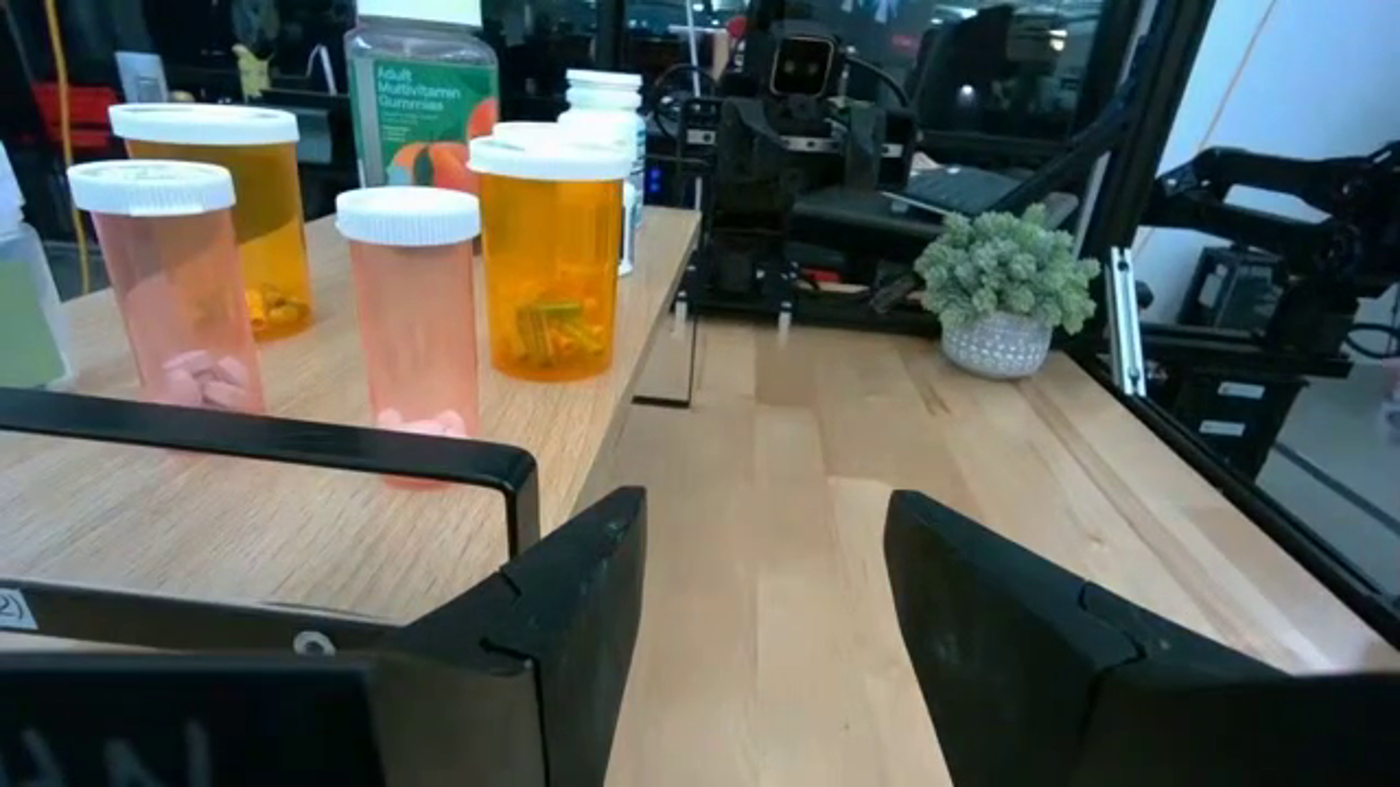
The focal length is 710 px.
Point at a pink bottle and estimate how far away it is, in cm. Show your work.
Pixel: (412, 307)
Edge pixels: (357, 311), (475, 311)
Apparent size = 475 - 357 = 118 px
True size ≈ 2.4 cm
Distance from the camera = focal length * true size / apparent size = 710 * 2.4 / 118 = 14.4 cm
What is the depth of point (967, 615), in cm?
7.9
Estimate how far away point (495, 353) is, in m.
0.22
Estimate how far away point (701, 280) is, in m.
0.74
